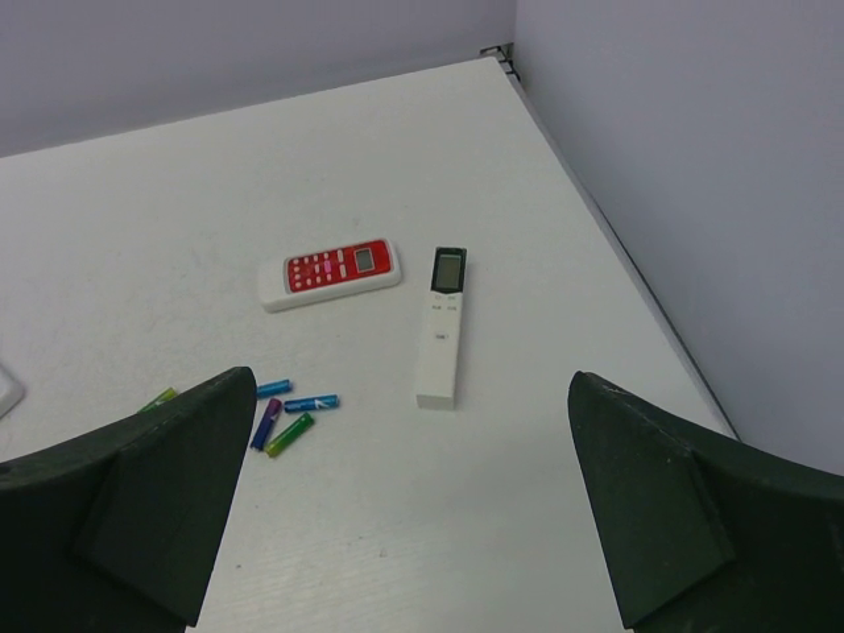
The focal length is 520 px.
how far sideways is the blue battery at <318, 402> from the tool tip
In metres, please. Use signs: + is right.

-0.078

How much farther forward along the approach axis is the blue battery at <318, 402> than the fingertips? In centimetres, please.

13.5

